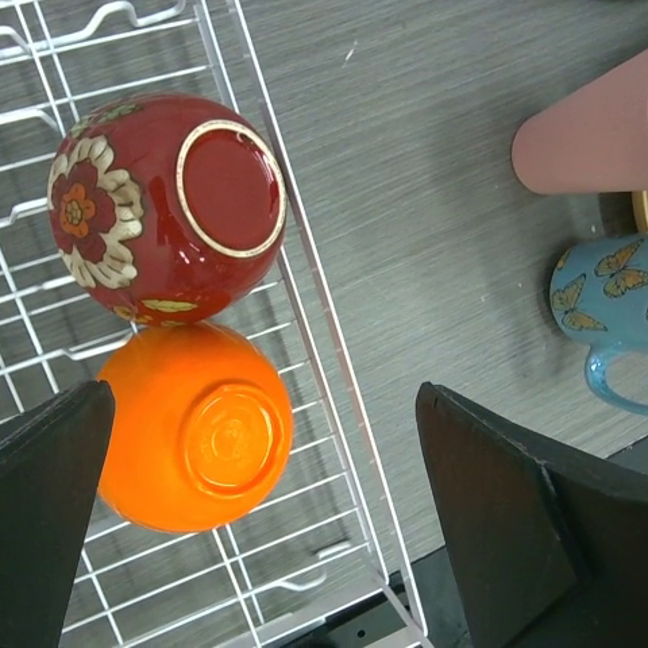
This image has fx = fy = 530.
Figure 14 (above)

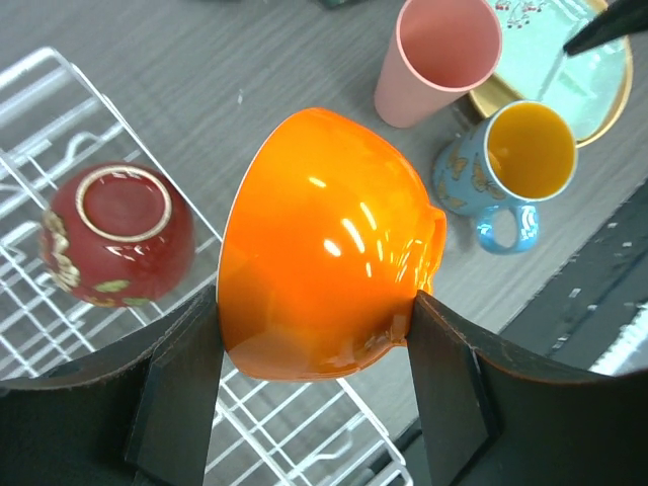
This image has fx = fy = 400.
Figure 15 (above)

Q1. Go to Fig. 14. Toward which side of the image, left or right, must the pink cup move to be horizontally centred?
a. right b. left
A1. b

